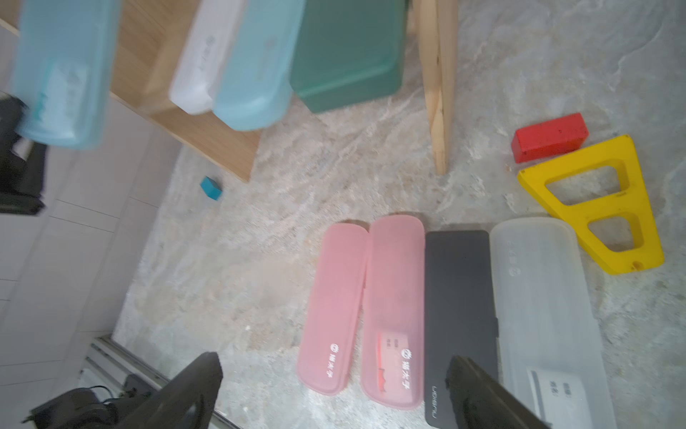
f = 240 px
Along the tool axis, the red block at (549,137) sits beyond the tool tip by 22.2 cm.
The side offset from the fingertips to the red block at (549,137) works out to 24.1 cm to the right.
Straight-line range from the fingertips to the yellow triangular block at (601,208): 32.1 cm.
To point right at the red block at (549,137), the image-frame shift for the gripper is up.
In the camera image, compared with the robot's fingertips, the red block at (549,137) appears higher.
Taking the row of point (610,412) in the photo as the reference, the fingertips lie above it.
